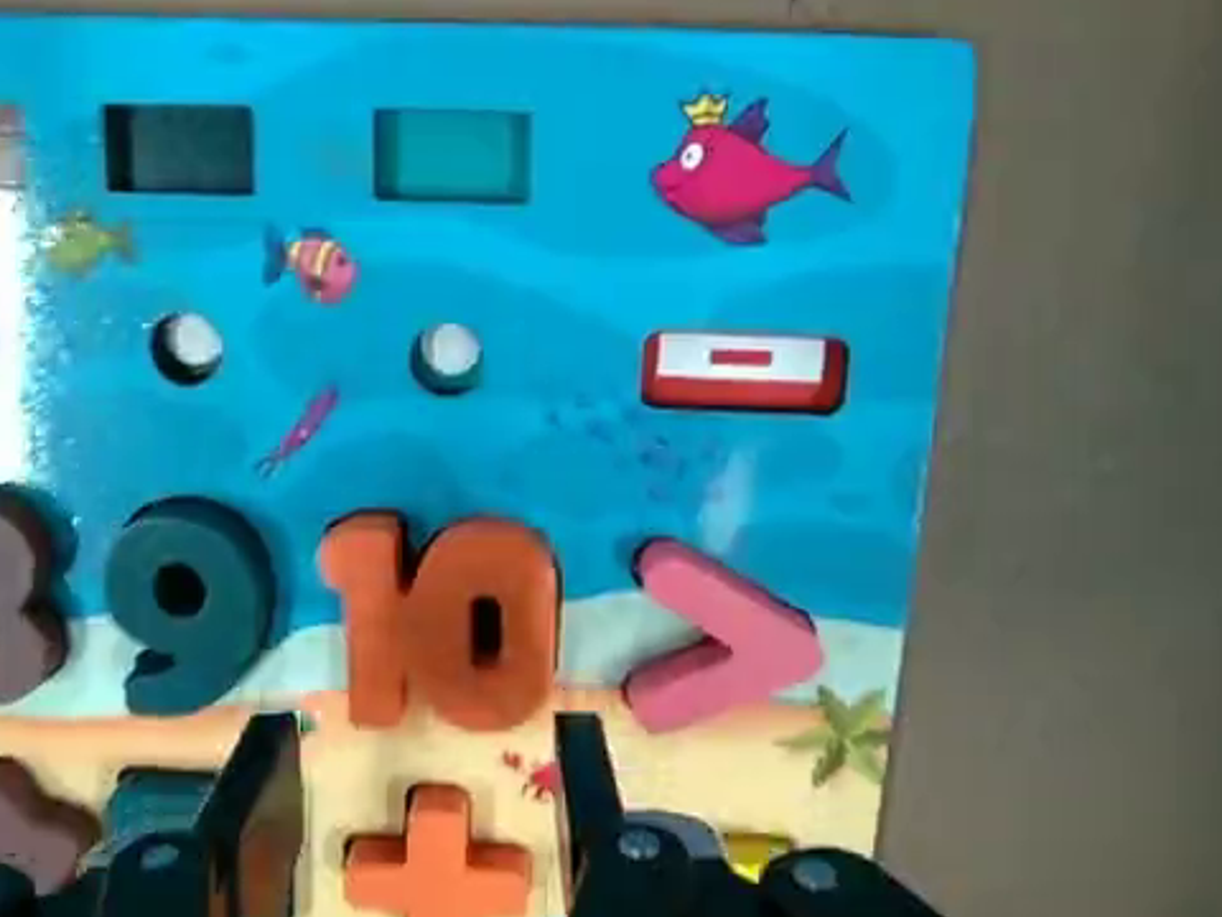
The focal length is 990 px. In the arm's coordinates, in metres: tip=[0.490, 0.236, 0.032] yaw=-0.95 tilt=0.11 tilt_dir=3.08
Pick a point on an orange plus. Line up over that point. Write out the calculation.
Orange plus: pixel (428, 872)
Where the gripper would land: (445, 702)
Gap right in the image ≈ -0.004 m
Gap up in the image ≈ -0.035 m
Image right, in the arm's axes = (cos(yaw), sin(yaw)) = (cos(-0.95), sin(-0.95)) = (0.582, -0.813)
Image up, in the arm's axes = (-sin(yaw), cos(yaw)) = (0.813, 0.582)
Move = gap right * image right + gap up * image up = -0.004 * (0.582, -0.813) + (-0.035) * (0.813, 0.582) = (-0.031, -0.017) m
Target = tip + move = (0.490, 0.236) + (-0.031, -0.017) = (0.459, 0.219) m
Distance to move = sqrt((-0.031)^2 + (-0.017)^2) = 0.035 m
Already lined up (within 0.02 m)? 0.035 >= 0.02, so no
